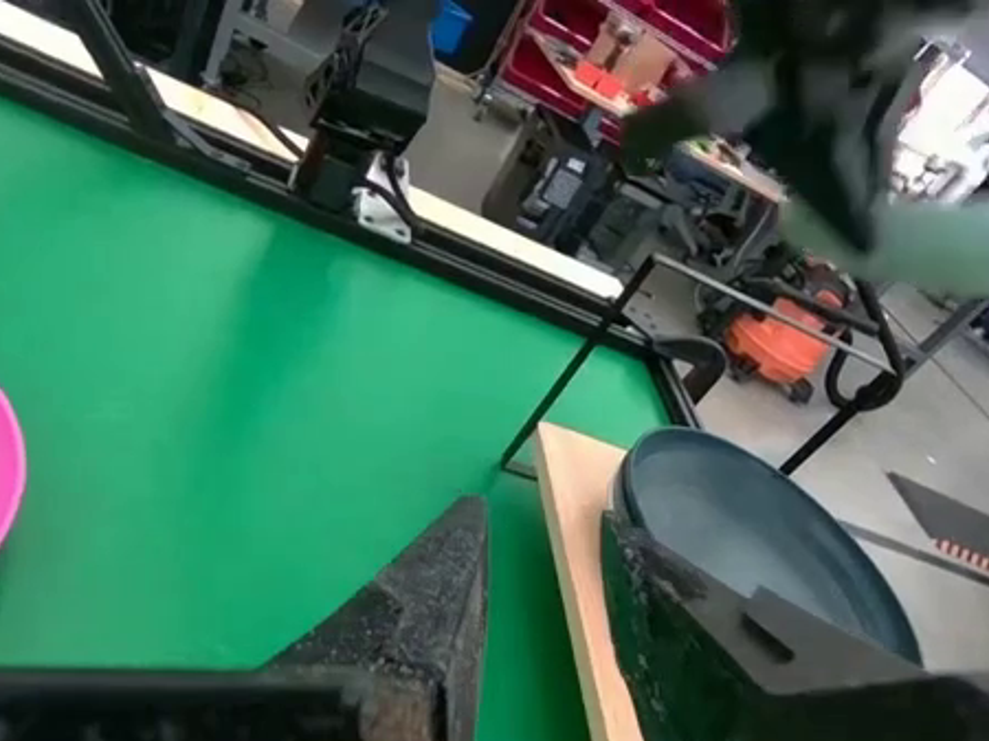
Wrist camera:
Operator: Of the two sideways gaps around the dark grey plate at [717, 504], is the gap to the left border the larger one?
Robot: Yes
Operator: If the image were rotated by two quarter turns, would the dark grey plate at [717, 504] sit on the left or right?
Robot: Left
